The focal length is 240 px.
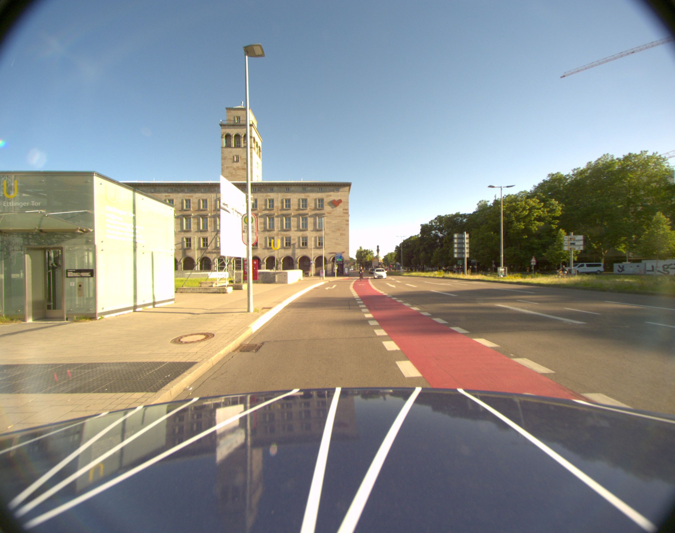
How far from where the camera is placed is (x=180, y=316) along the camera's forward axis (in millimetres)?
8109

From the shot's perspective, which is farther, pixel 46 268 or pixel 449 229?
pixel 449 229

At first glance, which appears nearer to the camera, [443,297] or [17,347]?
[17,347]

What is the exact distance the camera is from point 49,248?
669 centimetres

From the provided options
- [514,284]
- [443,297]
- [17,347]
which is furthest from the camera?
[514,284]

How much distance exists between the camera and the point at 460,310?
809 centimetres

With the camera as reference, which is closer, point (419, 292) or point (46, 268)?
point (46, 268)

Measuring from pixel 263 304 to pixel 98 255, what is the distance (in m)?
5.34

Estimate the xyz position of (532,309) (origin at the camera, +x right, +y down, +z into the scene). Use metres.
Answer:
(6.50, 1.35, 7.97)

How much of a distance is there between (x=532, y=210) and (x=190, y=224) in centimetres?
7434

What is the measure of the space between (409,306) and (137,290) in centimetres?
977

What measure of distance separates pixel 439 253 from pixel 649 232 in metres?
45.2

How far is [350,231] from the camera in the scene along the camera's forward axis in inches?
2033

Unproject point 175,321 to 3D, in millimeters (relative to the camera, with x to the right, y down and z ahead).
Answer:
(-5022, 1608, 7310)

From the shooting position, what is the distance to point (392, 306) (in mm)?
9311

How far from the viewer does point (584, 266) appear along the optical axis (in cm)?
3990

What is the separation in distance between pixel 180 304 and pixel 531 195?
66.7 meters

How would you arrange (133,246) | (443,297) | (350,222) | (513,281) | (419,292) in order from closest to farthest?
(133,246), (443,297), (419,292), (513,281), (350,222)

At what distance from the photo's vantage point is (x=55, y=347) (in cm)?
487

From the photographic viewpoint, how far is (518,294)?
38.0 feet

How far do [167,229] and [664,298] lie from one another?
19772 mm

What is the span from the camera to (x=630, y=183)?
49876 mm

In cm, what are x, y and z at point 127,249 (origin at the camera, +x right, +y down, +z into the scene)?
(-702, -65, 786)
